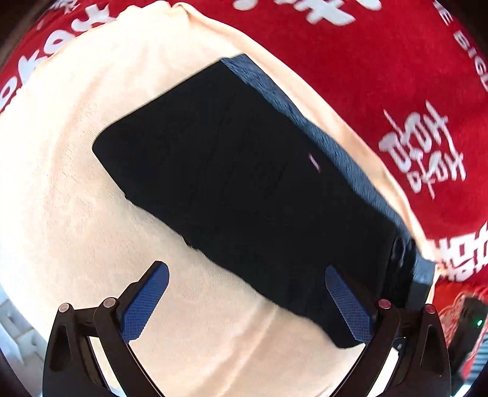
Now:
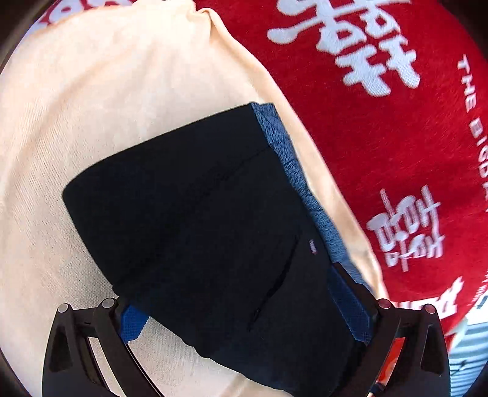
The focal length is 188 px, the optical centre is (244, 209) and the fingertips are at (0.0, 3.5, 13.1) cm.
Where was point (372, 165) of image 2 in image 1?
[367, 88]
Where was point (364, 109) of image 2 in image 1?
[336, 38]
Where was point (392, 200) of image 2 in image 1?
[397, 119]
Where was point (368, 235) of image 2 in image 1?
[382, 157]
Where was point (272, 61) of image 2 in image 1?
[247, 24]
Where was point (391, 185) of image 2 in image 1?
[392, 105]
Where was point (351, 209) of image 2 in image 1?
[358, 132]
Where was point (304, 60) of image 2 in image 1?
[271, 15]
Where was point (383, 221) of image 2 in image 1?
[394, 141]
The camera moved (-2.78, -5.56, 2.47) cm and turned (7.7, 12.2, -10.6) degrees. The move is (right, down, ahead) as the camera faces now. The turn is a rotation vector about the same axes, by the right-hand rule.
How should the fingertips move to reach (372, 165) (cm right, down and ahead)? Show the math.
Same point in image 1: (367, 88)
Lens distortion: too large to triangulate
Depth by eye ≈ 21.7 cm
Right of the camera ≈ 18.3 cm
Down from the camera ≈ -6.2 cm
From the fingertips = (right, down, depth) − fingertips = (18.3, -6.2, 21.7) − (0.0, 3.5, 13.1) = (18.3, -9.7, 8.6) cm
Would the fingertips close on that exact spot? no
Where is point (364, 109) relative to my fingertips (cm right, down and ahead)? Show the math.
Same point in image 1: (336, 38)
Lens distortion: too large to triangulate
Depth by eye ≈ 18.1 cm
Right of the camera ≈ 15.6 cm
Down from the camera ≈ -13.0 cm
From the fingertips = (right, down, depth) − fingertips = (15.6, -13.0, 18.1) − (0.0, 3.5, 13.1) = (15.6, -16.5, 5.0) cm
Would the fingertips close on that exact spot? no
